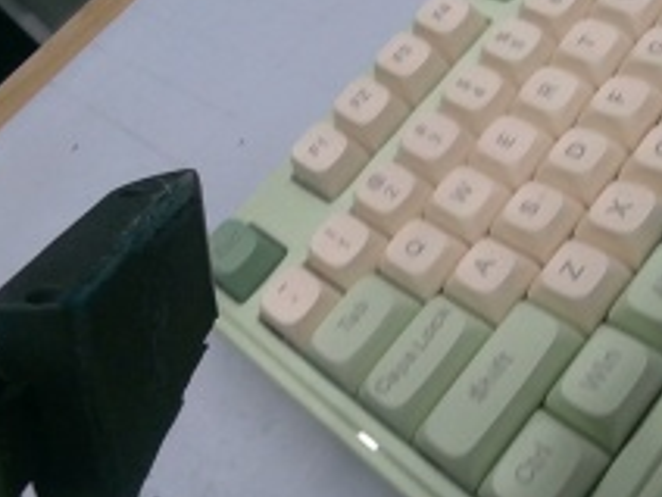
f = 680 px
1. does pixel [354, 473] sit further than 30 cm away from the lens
no
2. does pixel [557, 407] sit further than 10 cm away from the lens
yes
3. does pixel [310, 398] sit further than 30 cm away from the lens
no
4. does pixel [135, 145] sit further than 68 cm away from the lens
no
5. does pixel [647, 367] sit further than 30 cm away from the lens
no
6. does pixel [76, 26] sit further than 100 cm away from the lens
no
